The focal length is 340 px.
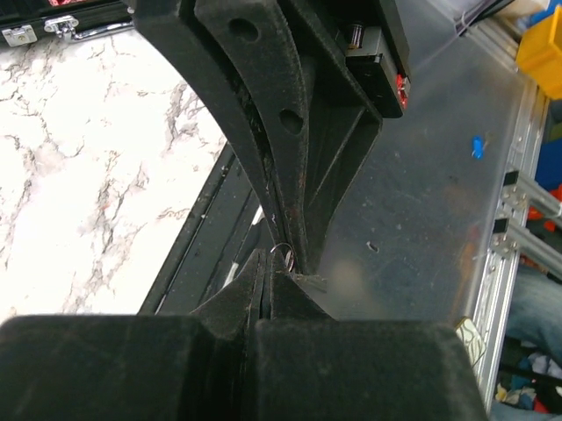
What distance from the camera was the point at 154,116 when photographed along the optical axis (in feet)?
1.464

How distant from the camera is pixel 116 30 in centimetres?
43.7

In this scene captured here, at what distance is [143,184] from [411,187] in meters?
0.436

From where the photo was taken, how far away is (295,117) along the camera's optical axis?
0.367 feet

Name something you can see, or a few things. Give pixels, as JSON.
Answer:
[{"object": "thin silver wire keyring", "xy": [281, 252]}]

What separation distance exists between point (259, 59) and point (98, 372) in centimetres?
8.6

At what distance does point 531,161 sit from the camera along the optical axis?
750mm

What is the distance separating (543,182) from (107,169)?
2.323m

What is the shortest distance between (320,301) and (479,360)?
338mm

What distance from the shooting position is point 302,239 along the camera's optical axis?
0.479ft

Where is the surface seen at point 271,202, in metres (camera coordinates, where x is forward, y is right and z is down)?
(0.140, -0.005, -0.005)

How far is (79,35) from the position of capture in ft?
1.358

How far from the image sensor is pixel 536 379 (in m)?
1.126

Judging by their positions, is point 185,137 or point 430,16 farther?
point 430,16

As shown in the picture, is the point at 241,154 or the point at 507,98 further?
the point at 507,98

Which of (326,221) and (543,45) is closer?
(326,221)

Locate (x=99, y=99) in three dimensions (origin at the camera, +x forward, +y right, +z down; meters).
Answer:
(0.422, -0.228, -0.143)

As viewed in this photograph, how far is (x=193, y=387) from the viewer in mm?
42
